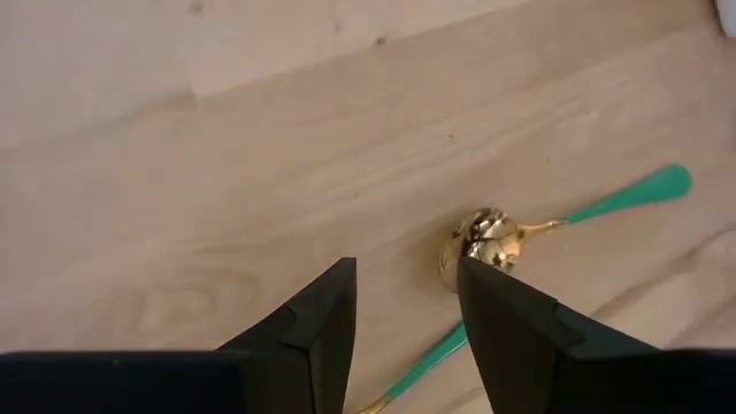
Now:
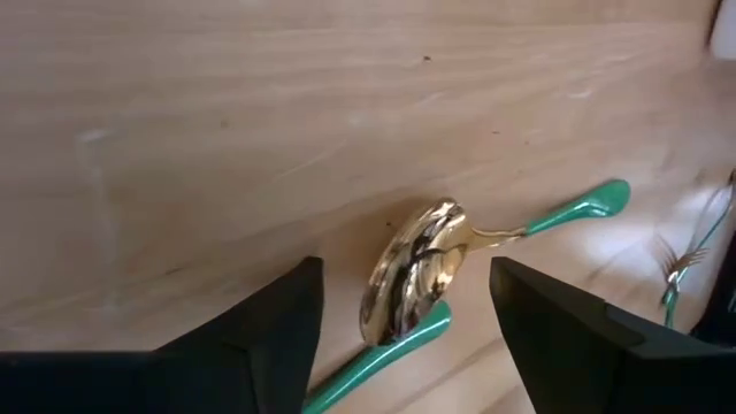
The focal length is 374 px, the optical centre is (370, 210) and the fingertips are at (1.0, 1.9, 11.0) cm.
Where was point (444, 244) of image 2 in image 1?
[496, 234]
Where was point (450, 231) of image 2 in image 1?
[498, 227]
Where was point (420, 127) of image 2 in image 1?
[457, 172]
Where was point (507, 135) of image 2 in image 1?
[527, 161]
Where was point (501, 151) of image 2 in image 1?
[523, 173]
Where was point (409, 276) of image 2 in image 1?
[470, 254]
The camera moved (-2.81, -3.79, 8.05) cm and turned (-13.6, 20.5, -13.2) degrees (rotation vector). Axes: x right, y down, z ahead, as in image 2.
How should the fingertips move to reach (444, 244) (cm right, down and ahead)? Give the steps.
Same point in image 1: (496, 234)
Lens distortion: small
Corrected for the turn = (496, 234) rotated by (13.6, -20.5, 13.2) degrees = (360, 157)
Parallax in y = 157 - 244 = -87 px
Pixels from centre = 157 - 210 = -53 px
Depth = (focal length × move down - pixels from centre × move ahead) / parallax = (374 × (-3.79) - (-53) × 8.05) / (-87) = (-1417.46 - (-426.65)) / (-87) = -990.81 / (-87) = 11.4 cm
Right of the camera = (x - centre x) × depth / focal length = (444 - 370) × 11.4 / 374 = 2.3 cm
Down from the camera = (y - centre y) × depth / focal length = (244 - 210) × 11.4 / 374 = 1.0 cm
From the fingertips = (right, down, depth) - fingertips = (2.3, 1.0, 11.4) - (1.0, 1.9, 11.0) = (1.3, -0.9, 0.4) cm
Between the fingers? maybe
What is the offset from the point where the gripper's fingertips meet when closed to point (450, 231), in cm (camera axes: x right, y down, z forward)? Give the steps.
Same point in image 1: (498, 227)
Lens distortion: small
Corrected for the turn = (498, 227) rotated by (13.6, -20.5, 13.2) degrees = (364, 151)
Parallax in x = 364 - 450 = -86 px
Pixels from centre = 364 - 370 = -6 px
Depth = (focal length × move right - pixels from centre × move ahead) / parallax = (374 × (-2.81) - (-6) × 8.05) / (-86) = (-1050.94 - (-48.3)) / (-86) = -1002.64 / (-86) = 11.7 cm
Right of the camera = (x - centre x) × depth / focal length = (450 - 370) × 11.7 / 374 = 2.5 cm
Down from the camera = (y - centre y) × depth / focal length = (231 - 210) × 11.7 / 374 = 0.7 cm
From the fingertips = (right, down, depth) - fingertips = (2.5, 0.7, 11.7) - (1.0, 1.9, 11.0) = (1.5, -1.2, 0.7) cm
Between the fingers? maybe
